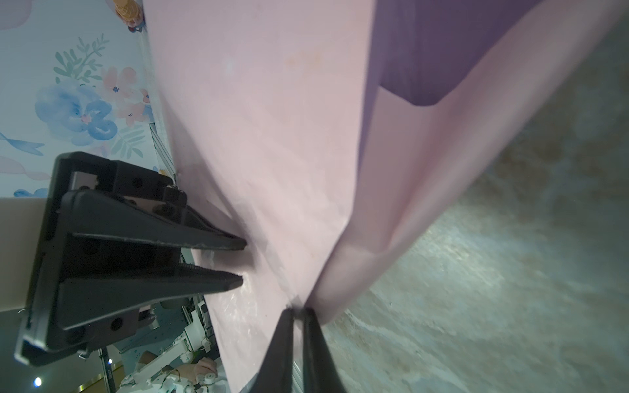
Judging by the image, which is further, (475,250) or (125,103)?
(125,103)

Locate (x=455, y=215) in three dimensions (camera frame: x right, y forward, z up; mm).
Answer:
(73, 103, -8)

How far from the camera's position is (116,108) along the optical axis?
1.885 ft

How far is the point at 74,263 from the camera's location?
10.7cm

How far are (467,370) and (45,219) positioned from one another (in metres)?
0.238

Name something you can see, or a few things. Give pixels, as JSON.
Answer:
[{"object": "wrapping paper", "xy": [272, 118]}]

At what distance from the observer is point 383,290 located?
0.501 feet

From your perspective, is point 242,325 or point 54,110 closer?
point 242,325

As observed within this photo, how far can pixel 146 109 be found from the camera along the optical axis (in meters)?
0.619

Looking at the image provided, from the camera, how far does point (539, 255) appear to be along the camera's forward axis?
0.086 metres

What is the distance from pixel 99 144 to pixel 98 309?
696mm

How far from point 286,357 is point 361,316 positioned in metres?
0.129

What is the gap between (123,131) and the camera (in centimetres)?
61.7

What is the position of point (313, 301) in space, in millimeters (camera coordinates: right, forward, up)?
(5, 92, -41)

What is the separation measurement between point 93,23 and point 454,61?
694mm

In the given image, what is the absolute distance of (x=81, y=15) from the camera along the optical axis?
45.0cm

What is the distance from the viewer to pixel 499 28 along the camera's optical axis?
0.249 ft

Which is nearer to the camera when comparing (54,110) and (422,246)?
(422,246)
